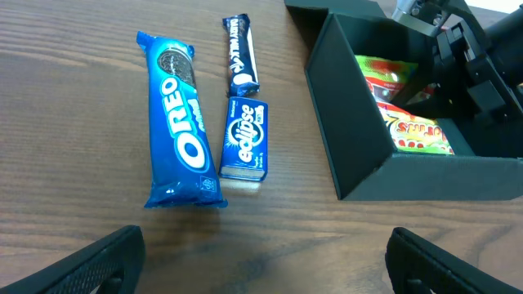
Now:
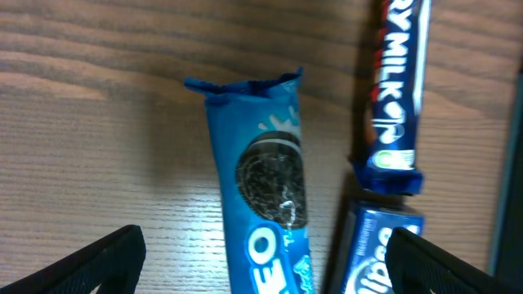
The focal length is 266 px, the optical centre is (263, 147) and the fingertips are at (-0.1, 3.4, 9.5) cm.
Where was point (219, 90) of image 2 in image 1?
[154, 38]
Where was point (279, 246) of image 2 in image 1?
[178, 86]
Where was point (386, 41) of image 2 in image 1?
[230, 42]
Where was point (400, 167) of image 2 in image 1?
[247, 80]
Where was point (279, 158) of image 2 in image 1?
[179, 56]
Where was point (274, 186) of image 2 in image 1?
[176, 64]
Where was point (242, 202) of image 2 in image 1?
[160, 69]
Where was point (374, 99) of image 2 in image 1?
[229, 60]
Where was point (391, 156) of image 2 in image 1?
[240, 76]
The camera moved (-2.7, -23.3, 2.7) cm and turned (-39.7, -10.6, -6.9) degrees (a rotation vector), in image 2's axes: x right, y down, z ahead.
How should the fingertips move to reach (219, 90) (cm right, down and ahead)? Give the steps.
In image 1: (154, 38)
Lens distortion: small
Corrected for the turn = (154, 38) rotated by (39.7, 10.6, 6.9) degrees = (179, -346)
Parallax in y = -346 − 90 = -436 px
Pixels from centre = -346 − 147 = -493 px
Depth = (focal length × move down − pixels from centre × move ahead) ÷ parallax = (266 × (-23.3) − (-493) × 2.7) ÷ (-436) = (-6197.8 − (-1331.1)) ÷ (-436) = -4866.7 ÷ (-436) = 11.2 cm
Right of the camera = (x − centre x) × depth ÷ focal length = (219 − 263) × 11.2 ÷ 266 = -1.9 cm
Down from the camera = (y − centre y) × depth ÷ focal length = (90 − 147) × 11.2 ÷ 266 = -2.4 cm
From the fingertips = (right, down, depth) − fingertips = (-1.9, -2.4, 11.2) − (-0.1, 3.4, 9.5) = (-1.8, -5.8, 1.7) cm
Between the fingers? no
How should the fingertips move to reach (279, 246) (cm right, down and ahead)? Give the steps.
In image 1: (178, 86)
Lens distortion: small
Corrected for the turn = (178, 86) rotated by (39.7, 10.6, 6.9) degrees = (225, -203)
Parallax in y = -203 − 246 = -449 px
Pixels from centre = -203 − 147 = -350 px
Depth = (focal length × move down − pixels from centre × move ahead) ÷ parallax = (266 × (-23.3) − (-350) × 2.7) ÷ (-449) = (-6197.8 − (-945)) ÷ (-449) = -5252.8 ÷ (-449) = 11.7 cm
Right of the camera = (x − centre x) × depth ÷ focal length = (279 − 263) × 11.7 ÷ 266 = 0.7 cm
Down from the camera = (y − centre y) × depth ÷ focal length = (246 − 147) × 11.7 ÷ 266 = 4.4 cm
From the fingertips = (right, down, depth) − fingertips = (0.7, 4.4, 11.7) − (-0.1, 3.4, 9.5) = (0.8, 1.0, 2.2) cm
Between the fingers? no
